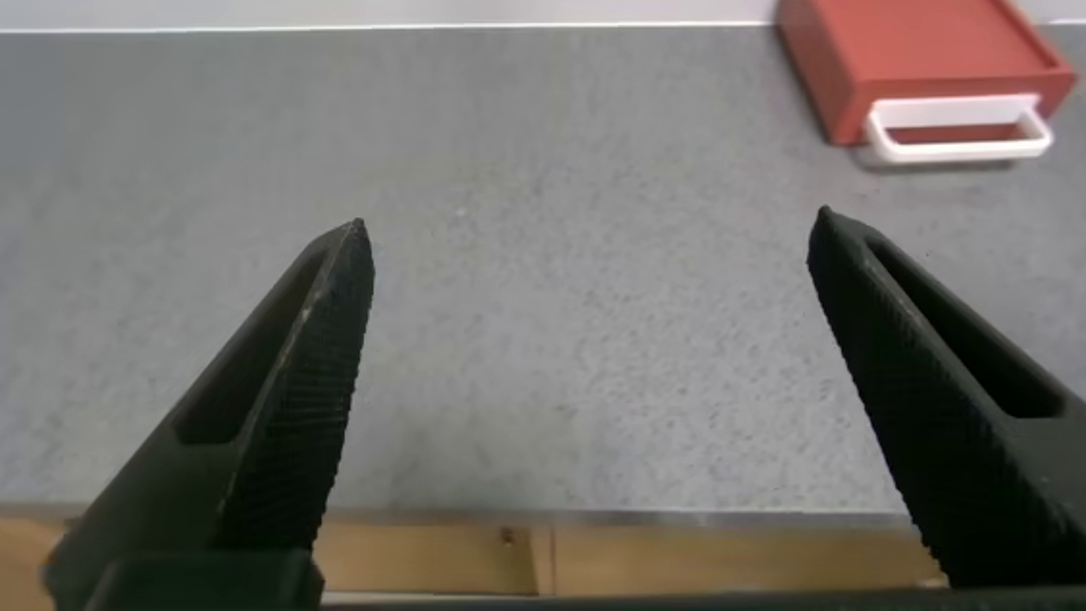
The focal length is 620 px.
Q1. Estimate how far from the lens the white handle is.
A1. about 561 mm

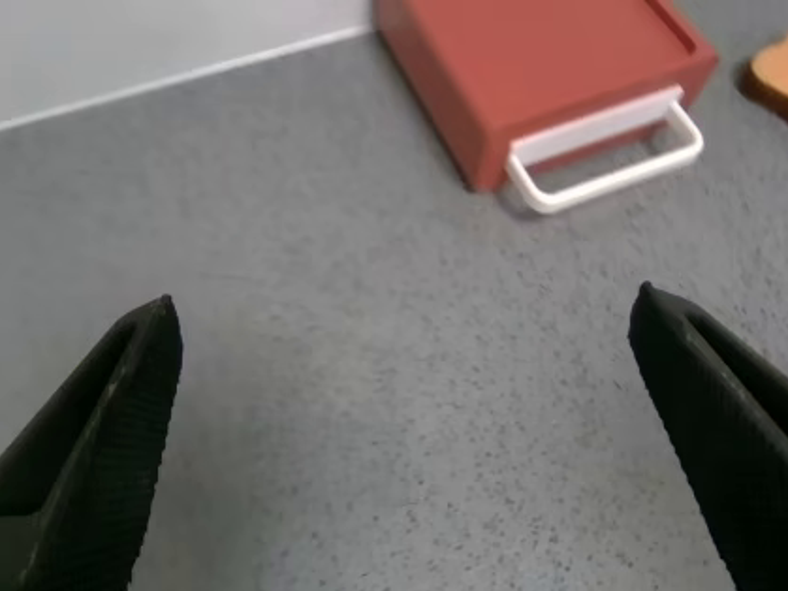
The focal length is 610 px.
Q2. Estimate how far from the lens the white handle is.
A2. about 470 mm

